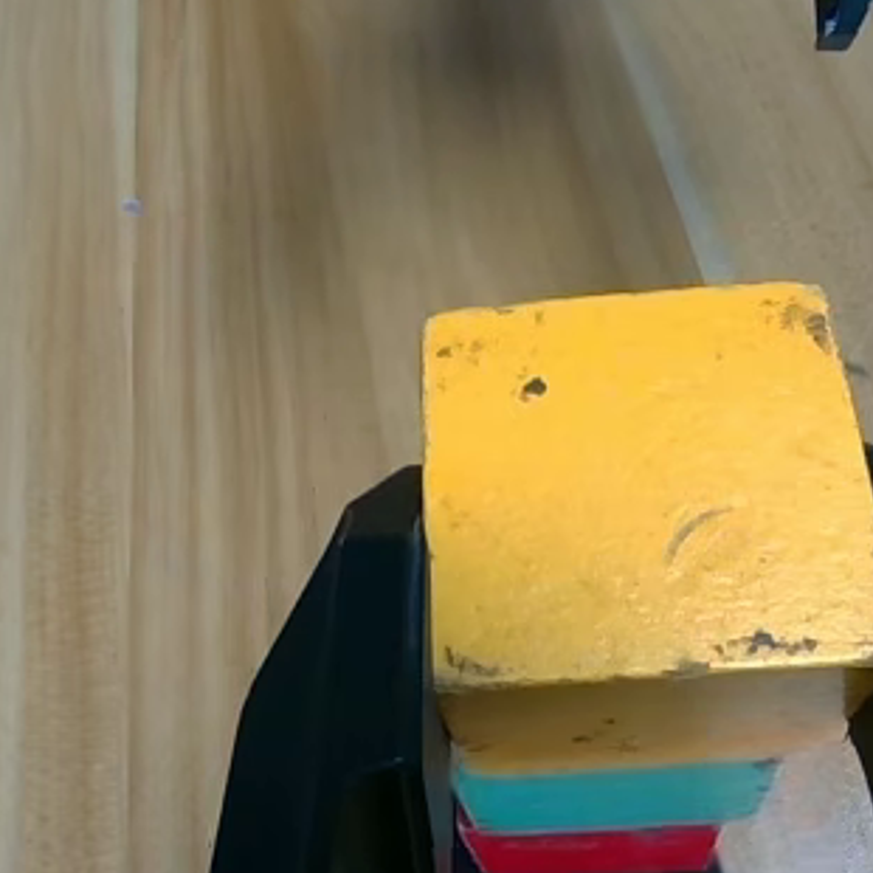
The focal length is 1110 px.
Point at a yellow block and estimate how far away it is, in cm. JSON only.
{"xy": [660, 575], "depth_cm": 9.6}
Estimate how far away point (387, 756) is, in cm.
8.1
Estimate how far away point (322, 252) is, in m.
0.28
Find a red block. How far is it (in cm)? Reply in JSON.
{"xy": [646, 851], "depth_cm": 16.4}
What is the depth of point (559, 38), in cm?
31.6
